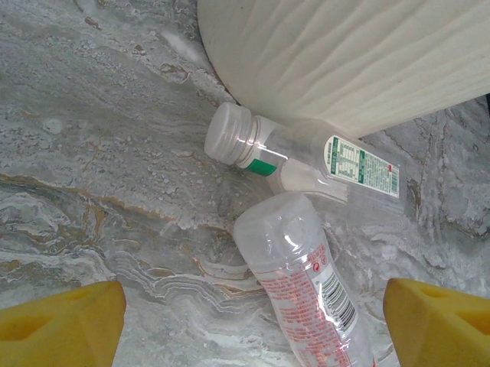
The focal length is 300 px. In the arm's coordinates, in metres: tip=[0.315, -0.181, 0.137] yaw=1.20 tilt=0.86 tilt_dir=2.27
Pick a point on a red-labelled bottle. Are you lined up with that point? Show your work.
Red-labelled bottle: at (302, 294)
Spot straight below the gripper: (162, 283)
Offset right in the image: about 0.078 m
Offset up in the image: about -0.006 m
Image right, in the arm's axes = (cos(yaw), sin(yaw)) = (cos(1.20), sin(1.20)) = (0.362, 0.932)
Image up, in the arm's axes = (-sin(yaw), cos(yaw)) = (-0.932, 0.362)
Move = offset right * image right + offset up * image up = 0.078 * (0.362, 0.932) + (-0.006) * (-0.932, 0.362) = (0.034, 0.071) m
Target = tip + move = (0.315, -0.181) + (0.034, 0.071) = (0.349, -0.110) m
Distance to move = sqrt(0.034^2 + 0.071^2) = 0.079 m
Lined up (within 0.02 m)? 0.079 >= 0.02, so no
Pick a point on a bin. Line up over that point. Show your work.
Bin: at (344, 53)
Spot straight below the gripper: (162, 283)
Offset right in the image: about 0.075 m
Offset up in the image: about 0.133 m
Image right, in the arm's axes = (cos(yaw), sin(yaw)) = (cos(1.20), sin(1.20)) = (0.362, 0.932)
Image up, in the arm's axes = (-sin(yaw), cos(yaw)) = (-0.932, 0.362)
Move = offset right * image right + offset up * image up = 0.075 * (0.362, 0.932) + 0.133 * (-0.932, 0.362) = (-0.097, 0.118) m
Target = tip + move = (0.315, -0.181) + (-0.097, 0.118) = (0.218, -0.063) m
Distance to move = sqrt((-0.097)^2 + 0.118^2) = 0.153 m
Lined up to begin with (within 0.02 m)? 0.153 >= 0.02, so no
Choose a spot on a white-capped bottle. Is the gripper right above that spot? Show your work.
White-capped bottle: at (306, 153)
Spot straight below the gripper: (162, 283)
Offset right in the image: about 0.080 m
Offset up in the image: about 0.087 m
Image right, in the arm's axes = (cos(yaw), sin(yaw)) = (cos(1.20), sin(1.20)) = (0.362, 0.932)
Image up, in the arm's axes = (-sin(yaw), cos(yaw)) = (-0.932, 0.362)
Move = offset right * image right + offset up * image up = 0.080 * (0.362, 0.932) + 0.087 * (-0.932, 0.362) = (-0.052, 0.106) m
Target = tip + move = (0.315, -0.181) + (-0.052, 0.106) = (0.263, -0.075) m
Distance to move = sqrt((-0.052)^2 + 0.106^2) = 0.118 m
Lined up (within 0.02 m)? 0.118 >= 0.02, so no
